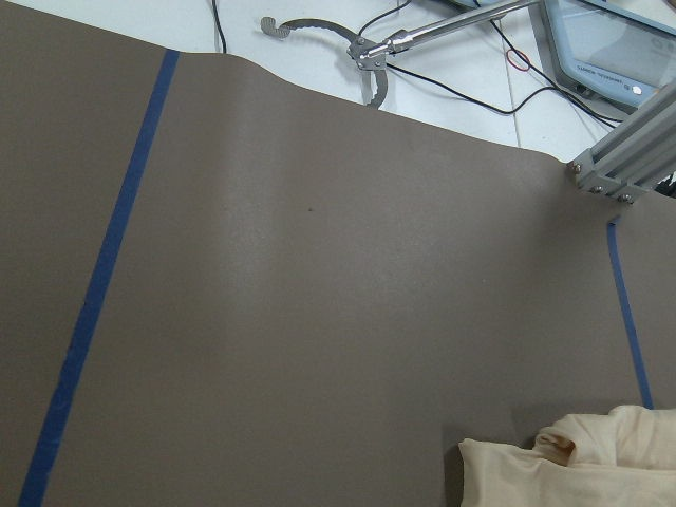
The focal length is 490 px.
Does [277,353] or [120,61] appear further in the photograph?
[120,61]

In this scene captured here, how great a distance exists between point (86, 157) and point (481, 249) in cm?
29.1

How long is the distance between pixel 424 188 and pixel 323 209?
0.09 m

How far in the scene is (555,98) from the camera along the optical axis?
69.9 cm

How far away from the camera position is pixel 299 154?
0.37m

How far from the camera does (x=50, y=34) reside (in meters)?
0.35

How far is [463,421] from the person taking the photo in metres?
0.32

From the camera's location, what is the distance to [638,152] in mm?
410

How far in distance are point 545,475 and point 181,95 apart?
0.36 metres

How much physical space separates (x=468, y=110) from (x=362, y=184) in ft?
1.04

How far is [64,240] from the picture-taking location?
289 mm

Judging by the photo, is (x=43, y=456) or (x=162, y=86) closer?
(x=43, y=456)

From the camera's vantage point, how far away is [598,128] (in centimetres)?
69.9

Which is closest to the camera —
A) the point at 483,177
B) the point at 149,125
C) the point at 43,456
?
the point at 43,456

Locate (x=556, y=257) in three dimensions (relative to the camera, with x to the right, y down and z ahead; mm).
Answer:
(182, 1, 412)

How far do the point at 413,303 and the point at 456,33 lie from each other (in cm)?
50.5

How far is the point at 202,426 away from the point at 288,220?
0.15 m

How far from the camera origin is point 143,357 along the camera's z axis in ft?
0.90

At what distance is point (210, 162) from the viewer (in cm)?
34.5

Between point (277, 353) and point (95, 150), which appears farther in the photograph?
point (95, 150)

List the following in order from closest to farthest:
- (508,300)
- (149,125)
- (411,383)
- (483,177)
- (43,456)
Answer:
1. (43,456)
2. (411,383)
3. (149,125)
4. (508,300)
5. (483,177)

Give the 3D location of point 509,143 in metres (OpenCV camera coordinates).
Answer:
(0.218, -0.145, 0.627)

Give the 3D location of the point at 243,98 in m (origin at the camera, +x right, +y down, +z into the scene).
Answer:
(-0.073, -0.122, 0.379)
